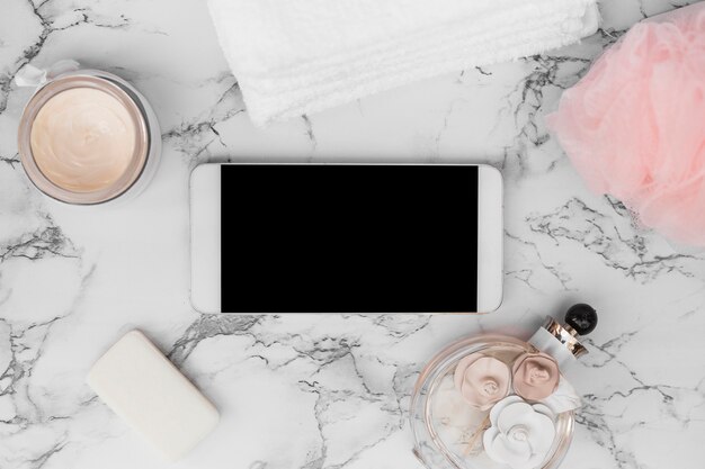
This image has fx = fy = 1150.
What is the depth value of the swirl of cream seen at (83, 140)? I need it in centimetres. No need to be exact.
53

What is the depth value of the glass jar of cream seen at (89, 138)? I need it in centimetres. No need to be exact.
53

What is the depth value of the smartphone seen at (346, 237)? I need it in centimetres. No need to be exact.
55

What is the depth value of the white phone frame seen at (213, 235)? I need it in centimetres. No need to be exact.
55

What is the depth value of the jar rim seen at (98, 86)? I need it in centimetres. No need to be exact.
52

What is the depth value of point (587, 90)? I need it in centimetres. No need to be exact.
52

